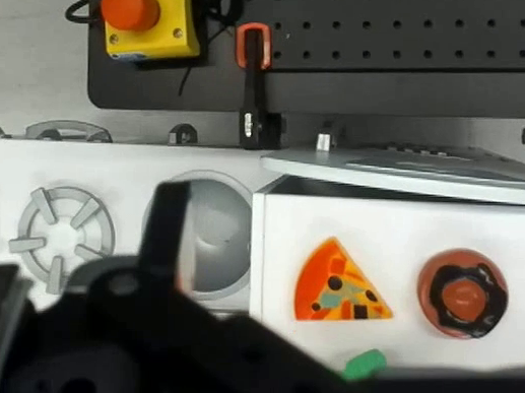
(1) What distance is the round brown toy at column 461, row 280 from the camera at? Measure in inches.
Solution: 19.7 in
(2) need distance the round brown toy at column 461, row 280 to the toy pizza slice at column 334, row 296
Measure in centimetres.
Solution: 8.9 cm
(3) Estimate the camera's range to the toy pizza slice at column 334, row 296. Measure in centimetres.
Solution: 52.9 cm
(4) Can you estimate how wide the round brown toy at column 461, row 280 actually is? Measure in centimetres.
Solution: 5.8 cm
